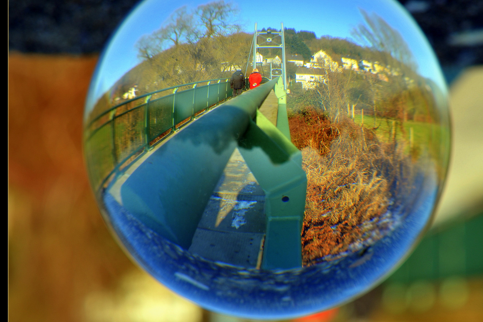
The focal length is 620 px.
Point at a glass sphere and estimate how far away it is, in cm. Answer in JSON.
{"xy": [269, 140], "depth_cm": 12.9}
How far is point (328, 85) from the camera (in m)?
0.129
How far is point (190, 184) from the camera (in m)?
0.131
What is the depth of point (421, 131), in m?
0.146
